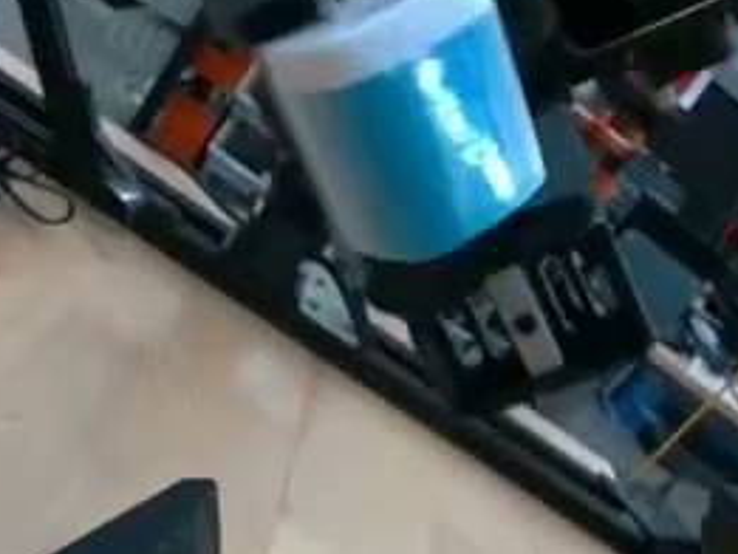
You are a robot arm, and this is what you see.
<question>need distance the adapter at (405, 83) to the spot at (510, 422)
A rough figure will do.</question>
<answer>24 inches.</answer>
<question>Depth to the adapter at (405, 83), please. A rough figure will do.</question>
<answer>5 inches.</answer>
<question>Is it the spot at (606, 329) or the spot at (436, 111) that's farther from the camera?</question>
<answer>The spot at (606, 329).</answer>
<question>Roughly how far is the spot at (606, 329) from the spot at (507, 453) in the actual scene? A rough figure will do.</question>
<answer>18 inches.</answer>
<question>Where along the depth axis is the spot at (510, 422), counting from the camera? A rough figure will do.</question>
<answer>28 inches.</answer>
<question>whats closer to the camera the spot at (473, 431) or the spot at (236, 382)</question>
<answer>The spot at (236, 382).</answer>
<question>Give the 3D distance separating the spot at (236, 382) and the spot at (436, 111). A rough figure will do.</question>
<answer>16 inches.</answer>
